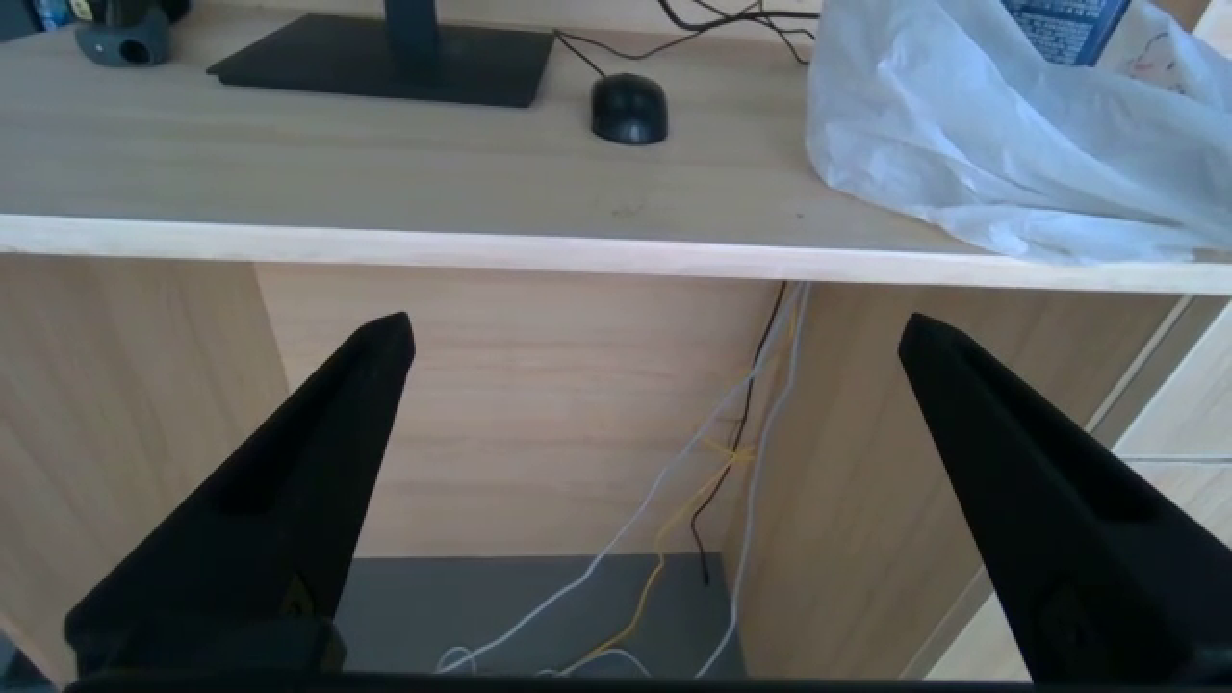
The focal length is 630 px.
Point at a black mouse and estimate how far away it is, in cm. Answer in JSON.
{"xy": [626, 95], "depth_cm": 40.2}
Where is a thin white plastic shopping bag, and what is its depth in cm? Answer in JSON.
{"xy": [1059, 160], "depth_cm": 29.6}
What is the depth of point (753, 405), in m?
0.968
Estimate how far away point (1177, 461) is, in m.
0.418
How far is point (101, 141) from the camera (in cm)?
34.1
